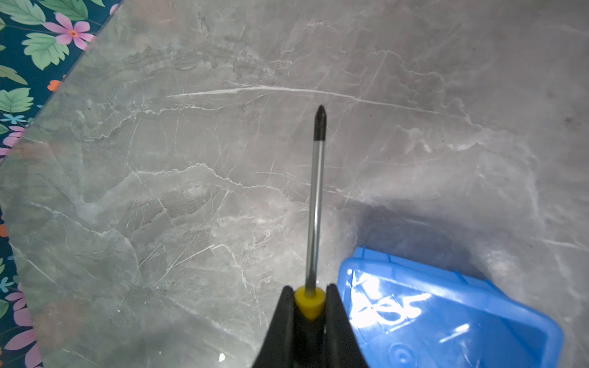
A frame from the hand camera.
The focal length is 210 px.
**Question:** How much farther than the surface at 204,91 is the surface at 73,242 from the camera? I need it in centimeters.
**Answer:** 11.7 cm

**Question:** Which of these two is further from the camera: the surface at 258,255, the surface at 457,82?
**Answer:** the surface at 258,255

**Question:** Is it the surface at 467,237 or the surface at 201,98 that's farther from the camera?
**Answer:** the surface at 201,98

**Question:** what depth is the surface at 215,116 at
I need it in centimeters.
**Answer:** 26.5 cm

